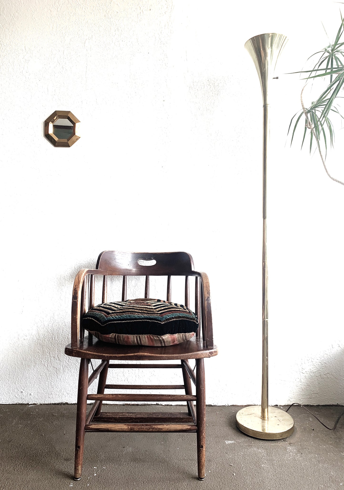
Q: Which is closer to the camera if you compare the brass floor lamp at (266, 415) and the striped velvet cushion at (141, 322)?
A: The striped velvet cushion
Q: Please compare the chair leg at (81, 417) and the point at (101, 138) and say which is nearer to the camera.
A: The chair leg at (81, 417)
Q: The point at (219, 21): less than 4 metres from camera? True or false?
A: True
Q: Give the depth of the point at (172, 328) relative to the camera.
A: 1.70 metres
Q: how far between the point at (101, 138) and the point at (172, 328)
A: 1.05 metres
